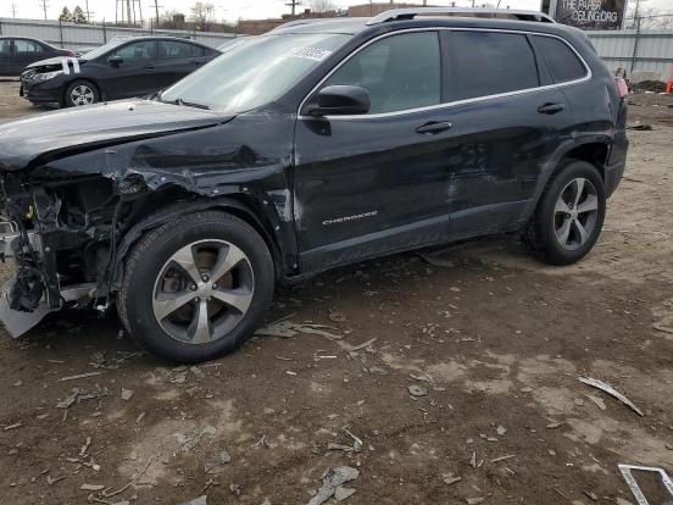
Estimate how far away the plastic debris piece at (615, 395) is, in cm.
312.7
